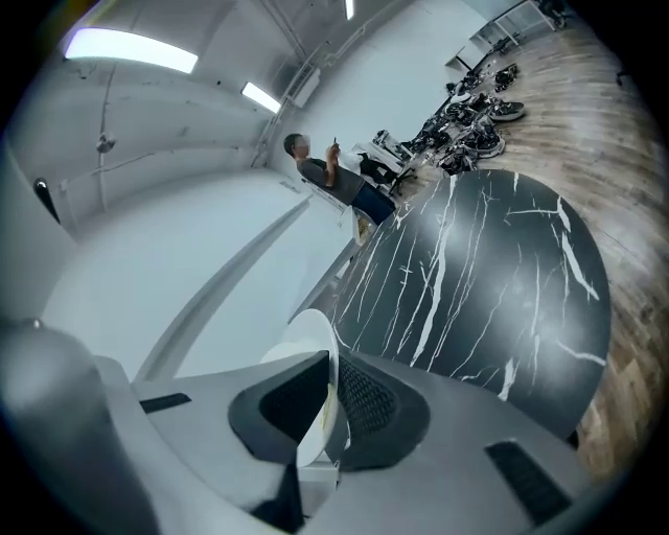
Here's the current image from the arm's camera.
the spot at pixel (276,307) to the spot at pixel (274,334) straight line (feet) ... 0.9
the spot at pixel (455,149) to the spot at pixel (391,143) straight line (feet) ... 5.7
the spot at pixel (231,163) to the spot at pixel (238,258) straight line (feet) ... 8.3
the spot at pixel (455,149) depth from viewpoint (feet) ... 4.1
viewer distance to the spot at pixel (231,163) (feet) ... 8.1
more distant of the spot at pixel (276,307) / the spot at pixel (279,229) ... spot at pixel (279,229)
